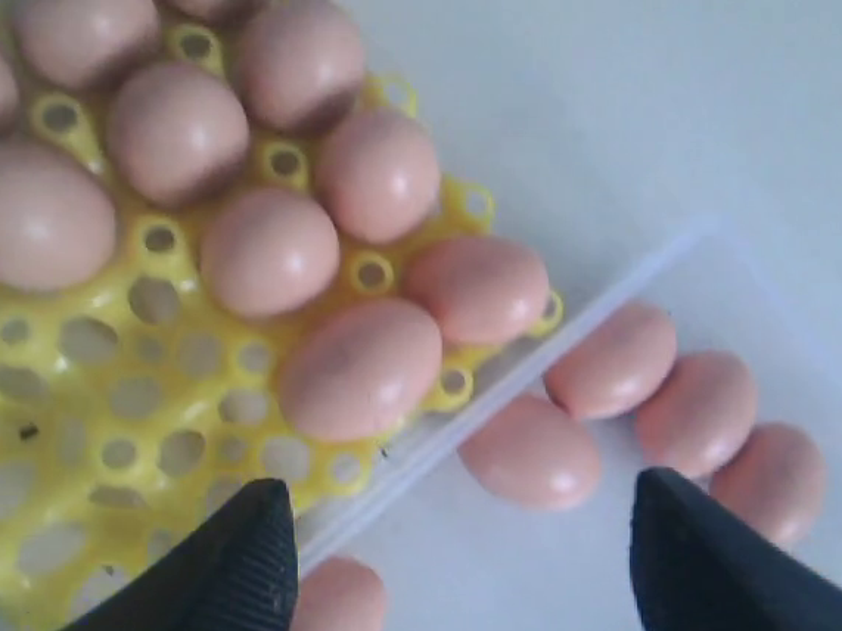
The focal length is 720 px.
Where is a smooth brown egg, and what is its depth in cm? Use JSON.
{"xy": [534, 457], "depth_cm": 25.8}
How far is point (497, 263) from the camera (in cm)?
24.1
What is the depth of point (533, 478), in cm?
25.8
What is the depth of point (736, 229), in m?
0.352
